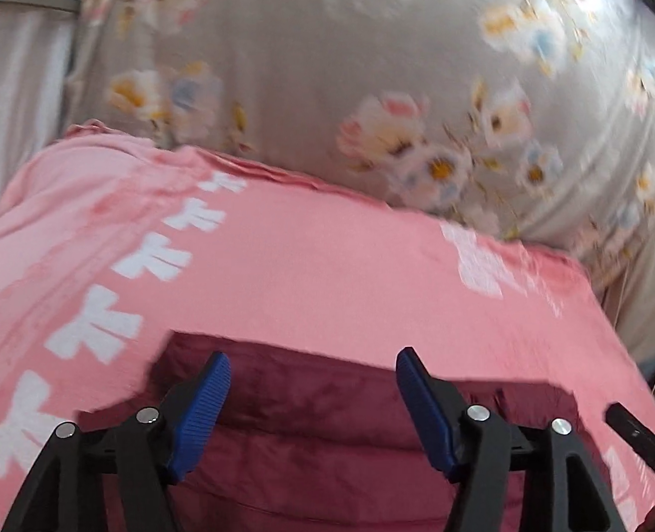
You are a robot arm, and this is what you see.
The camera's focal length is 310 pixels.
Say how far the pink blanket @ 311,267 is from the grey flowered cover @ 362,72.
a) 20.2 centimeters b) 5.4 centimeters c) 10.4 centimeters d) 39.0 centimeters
d

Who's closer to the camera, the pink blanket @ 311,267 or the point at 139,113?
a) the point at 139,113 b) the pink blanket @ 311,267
b

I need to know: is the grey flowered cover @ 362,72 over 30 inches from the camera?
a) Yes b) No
b

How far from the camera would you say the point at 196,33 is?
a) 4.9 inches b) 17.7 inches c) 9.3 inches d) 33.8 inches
b

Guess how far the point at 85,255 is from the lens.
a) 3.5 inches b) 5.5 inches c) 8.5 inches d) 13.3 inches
d

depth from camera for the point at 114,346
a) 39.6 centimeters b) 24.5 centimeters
b

